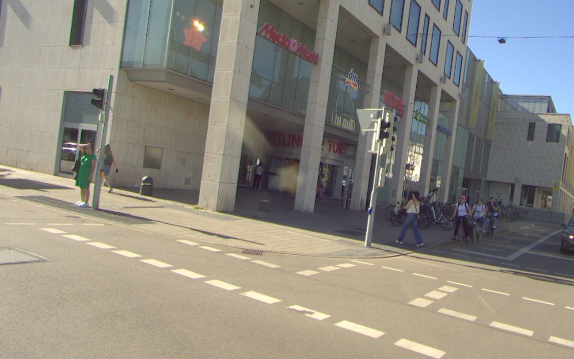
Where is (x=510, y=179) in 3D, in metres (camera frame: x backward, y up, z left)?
(-59.02, 0.03, -31.91)

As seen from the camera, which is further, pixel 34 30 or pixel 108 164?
pixel 34 30

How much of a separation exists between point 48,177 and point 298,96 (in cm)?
1198

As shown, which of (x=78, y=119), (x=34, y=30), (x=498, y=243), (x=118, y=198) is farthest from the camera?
(x=34, y=30)

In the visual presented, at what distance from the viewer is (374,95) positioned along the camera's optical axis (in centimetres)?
2321

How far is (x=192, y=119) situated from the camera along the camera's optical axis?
2161 cm

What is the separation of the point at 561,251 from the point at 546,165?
4785 centimetres

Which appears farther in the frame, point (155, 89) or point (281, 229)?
point (155, 89)

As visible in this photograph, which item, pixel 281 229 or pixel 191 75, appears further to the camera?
pixel 191 75

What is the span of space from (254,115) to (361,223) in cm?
832

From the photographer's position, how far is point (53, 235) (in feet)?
27.1

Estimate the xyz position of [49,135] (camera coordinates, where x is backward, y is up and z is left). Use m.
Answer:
(-20.43, 1.83, 10.18)

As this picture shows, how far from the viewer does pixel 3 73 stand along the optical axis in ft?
74.5

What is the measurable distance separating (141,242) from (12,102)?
1736 cm

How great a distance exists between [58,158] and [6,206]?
9.08 metres

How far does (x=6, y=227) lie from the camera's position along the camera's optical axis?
847 centimetres

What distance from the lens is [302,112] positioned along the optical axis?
2378 cm

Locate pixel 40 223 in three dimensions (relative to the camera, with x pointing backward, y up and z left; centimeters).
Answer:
(-950, -85, 492)

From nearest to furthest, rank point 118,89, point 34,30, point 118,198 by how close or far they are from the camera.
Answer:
point 118,198 < point 118,89 < point 34,30

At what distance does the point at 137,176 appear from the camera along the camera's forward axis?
19.4 m

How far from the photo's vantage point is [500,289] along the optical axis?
7.93 meters

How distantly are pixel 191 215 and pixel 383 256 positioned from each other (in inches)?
240

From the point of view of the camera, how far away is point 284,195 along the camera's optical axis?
30213 mm
